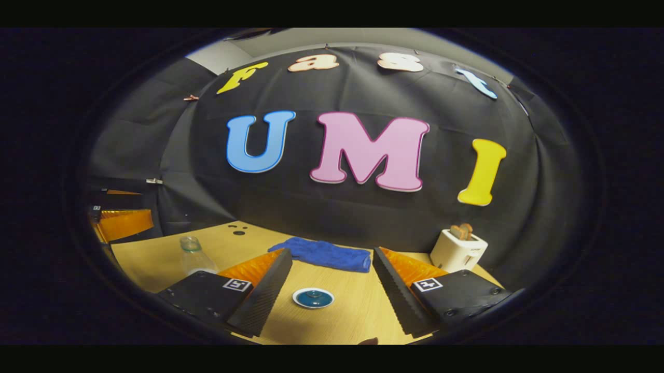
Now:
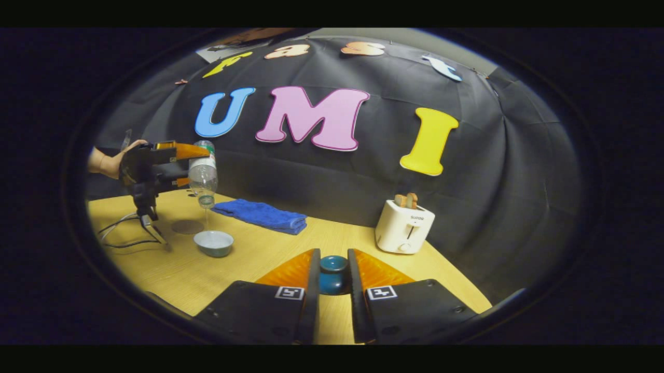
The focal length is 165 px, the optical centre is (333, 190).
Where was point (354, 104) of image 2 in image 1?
[415, 138]
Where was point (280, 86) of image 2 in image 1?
[327, 112]
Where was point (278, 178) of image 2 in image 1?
[339, 217]
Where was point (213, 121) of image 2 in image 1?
[251, 153]
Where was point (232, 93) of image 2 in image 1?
[266, 117]
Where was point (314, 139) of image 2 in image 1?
[379, 179]
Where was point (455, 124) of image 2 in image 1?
[504, 154]
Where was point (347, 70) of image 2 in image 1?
[395, 91]
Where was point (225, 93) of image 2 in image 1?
[256, 117]
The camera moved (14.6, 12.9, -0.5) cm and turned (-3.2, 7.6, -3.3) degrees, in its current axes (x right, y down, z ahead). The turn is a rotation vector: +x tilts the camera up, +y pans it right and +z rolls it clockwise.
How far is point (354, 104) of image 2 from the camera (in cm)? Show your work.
Match in image 1: (415, 138)
Lens distortion: too large to triangulate
Estimated depth ≈ 51.3 cm
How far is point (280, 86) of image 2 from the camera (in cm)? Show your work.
Match in image 1: (327, 112)
Lens distortion: too large to triangulate
Estimated depth ≈ 55.1 cm
